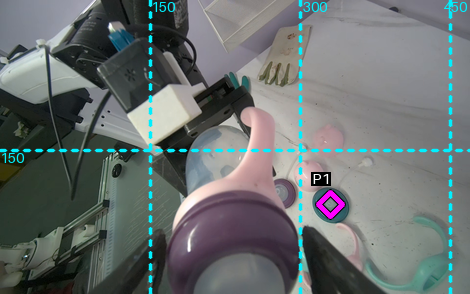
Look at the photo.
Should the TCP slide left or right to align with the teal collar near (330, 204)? Right.
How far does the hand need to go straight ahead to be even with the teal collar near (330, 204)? About 195 mm.
